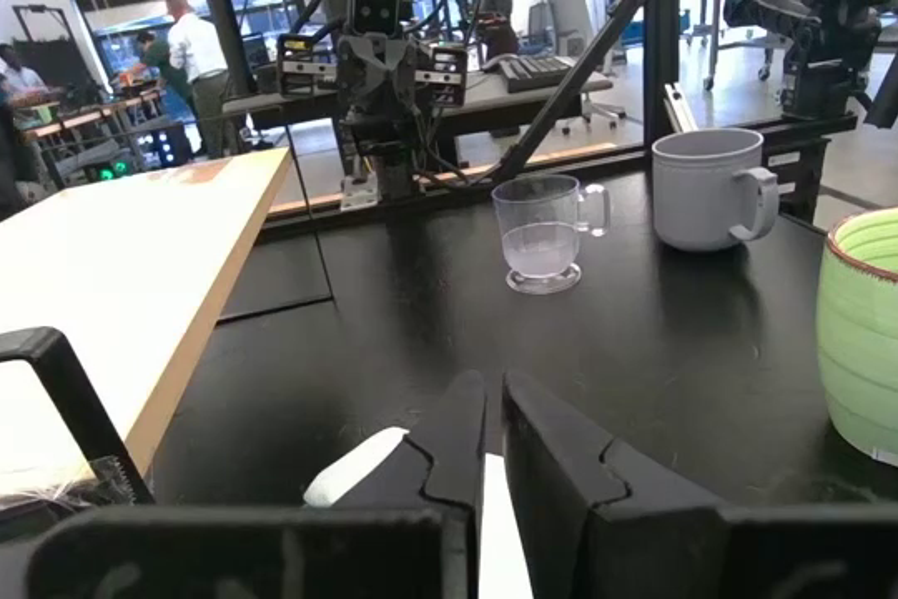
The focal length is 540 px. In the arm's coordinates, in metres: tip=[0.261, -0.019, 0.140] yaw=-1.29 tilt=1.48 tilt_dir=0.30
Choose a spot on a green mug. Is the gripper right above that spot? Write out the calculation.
Green mug: at (897, 335)
Where the gripper would land: below the image
Gap right in the image ≈ 0.164 m
Gap up in the image ≈ 0.098 m
Image right, in the arm's axes = (cos(yaw), sin(yaw)) = (cos(-1.29), sin(-1.29)) = (0.277, -0.961)
Image up, in the arm's axes = (-sin(yaw), cos(yaw)) = (0.961, 0.277)
Move = gap right × image right + gap up × image up = 0.164 × (0.277, -0.961) + 0.098 × (0.961, 0.277) = (0.140, -0.130) m
New position = tip + move = (0.261, -0.019) + (0.140, -0.130) = (0.401, -0.149) m
Length of the move = √(0.140² + (-0.130)²) = 0.191 m
Lined up (within 0.02 m)? 0.191 ≥ 0.02, so no
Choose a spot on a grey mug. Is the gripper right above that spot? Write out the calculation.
Grey mug: at (709, 187)
Where the gripper would land: below the image
Gap right in the image ≈ 0.195 m
Gap up in the image ≈ 0.343 m
Image right, in the arm's axes = (cos(yaw), sin(yaw)) = (cos(-1.29), sin(-1.29)) = (0.277, -0.961)
Image up, in the arm's axes = (-sin(yaw), cos(yaw)) = (0.961, 0.277)
Move = gap right × image right + gap up × image up = 0.195 × (0.277, -0.961) + 0.343 × (0.961, 0.277) = (0.384, -0.092) m
New position = tip + move = (0.261, -0.019) + (0.384, -0.092) = (0.645, -0.111) m
Length of the move = √(0.384² + (-0.092)²) = 0.395 m
Lined up (within 0.02 m)? 0.395 ≥ 0.02, so no
